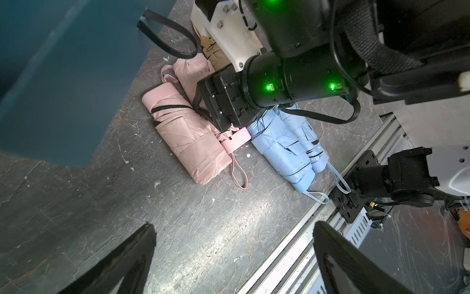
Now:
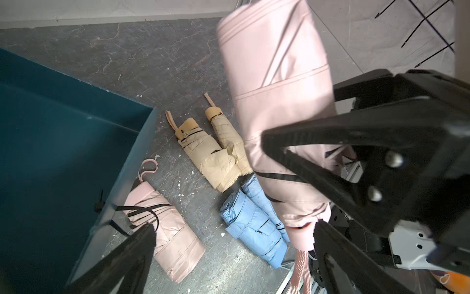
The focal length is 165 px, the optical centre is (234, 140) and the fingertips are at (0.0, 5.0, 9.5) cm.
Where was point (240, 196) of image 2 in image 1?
[270, 111]
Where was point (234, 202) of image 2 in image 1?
[263, 114]
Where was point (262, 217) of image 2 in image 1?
[292, 136]
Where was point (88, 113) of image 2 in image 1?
out of view
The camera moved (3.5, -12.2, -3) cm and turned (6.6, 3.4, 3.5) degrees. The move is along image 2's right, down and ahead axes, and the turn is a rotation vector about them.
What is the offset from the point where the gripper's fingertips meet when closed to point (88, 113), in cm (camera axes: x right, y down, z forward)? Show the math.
In image 1: out of view, so can't triangulate
Estimated depth ≈ 18.8 cm
Right of the camera ≈ -16.7 cm
Down from the camera ≈ -2.9 cm
Offset = (right, down, depth) − fingertips = (-16.7, -2.9, 18.8) − (0.0, 5.0, 9.5) = (-16.7, -7.9, 9.3) cm
Between the fingers? no
